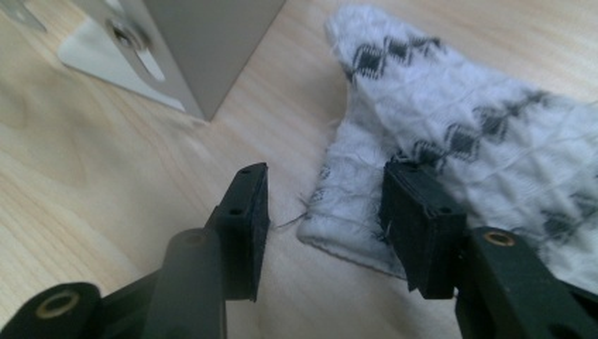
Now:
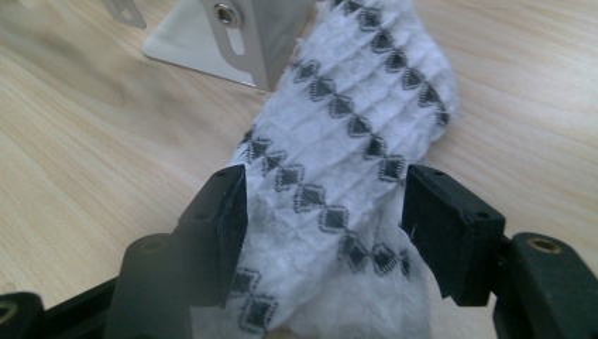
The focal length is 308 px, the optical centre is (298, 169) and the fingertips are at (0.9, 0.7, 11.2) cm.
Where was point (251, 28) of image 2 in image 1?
[164, 53]
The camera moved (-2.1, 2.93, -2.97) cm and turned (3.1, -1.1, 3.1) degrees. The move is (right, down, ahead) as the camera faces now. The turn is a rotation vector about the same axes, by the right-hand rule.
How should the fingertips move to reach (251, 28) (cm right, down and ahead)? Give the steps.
In image 1: (164, 53)
Lens distortion: small
Corrected for the turn = (164, 53) rotated by (-3.1, 1.1, -3.1) degrees = (168, 80)
Shift in x = 168 - 251 = -83 px
Pixels from centre = 168 - 298 = -130 px
Depth = (focal length * move right - pixels from centre * move ahead) / shift = (308 * (-2.1) - (-130) * (-2.97)) / (-83) = (-646.8 - 386.1) / (-83) = -1032.9 / (-83) = 12.4 cm
Right of the camera = (x - centre x) * depth / focal length = (251 - 298) * 12.4 / 308 = -1.9 cm
Down from the camera = (y - centre y) * depth / focal length = (28 - 169) * 12.4 / 308 = -5.7 cm
Offset = (right, down, depth) - fingertips = (-1.9, -5.7, 12.4) - (0.9, 0.7, 11.2) = (-2.8, -6.4, 1.2) cm
Between the fingers? no
